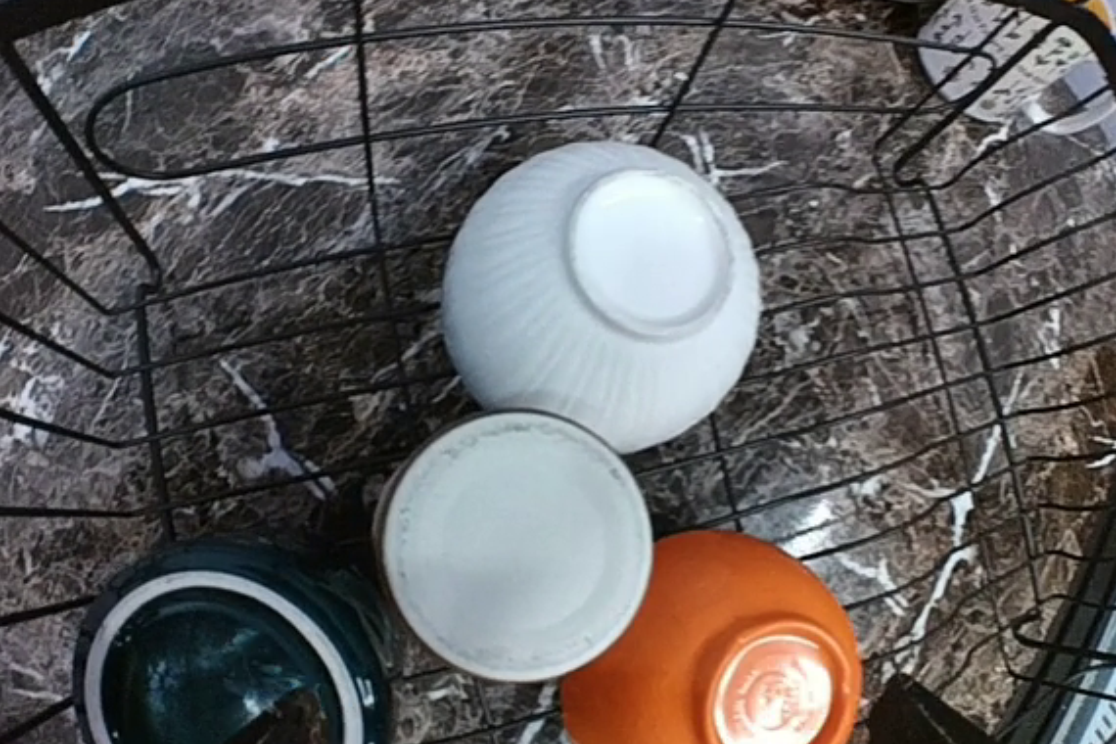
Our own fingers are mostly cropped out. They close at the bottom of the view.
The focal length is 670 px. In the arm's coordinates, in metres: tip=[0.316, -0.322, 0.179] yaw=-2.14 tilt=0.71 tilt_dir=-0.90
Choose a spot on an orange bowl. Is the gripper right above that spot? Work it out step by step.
Orange bowl: pixel (713, 713)
Where the gripper would land: (535, 664)
Error right in the picture ~ 0.058 m
Error up in the picture ~ -0.026 m
Picture right, in the arm's axes = (cos(yaw), sin(yaw)) = (cos(-2.14), sin(-2.14)) = (-0.539, -0.842)
Picture up, in the arm's axes = (-sin(yaw), cos(yaw)) = (0.842, -0.539)
Move = error right * picture right + error up * picture up = 0.058 * (-0.539, -0.842) + (-0.026) * (0.842, -0.539) = (-0.053, -0.035) m
New position = tip + move = (0.316, -0.322) + (-0.053, -0.035) = (0.263, -0.357) m
Distance to move = sqrt((-0.053)**2 + (-0.035)**2) = 0.064 m
Lined up (within 0.02 m)? 0.064 >= 0.02, so no
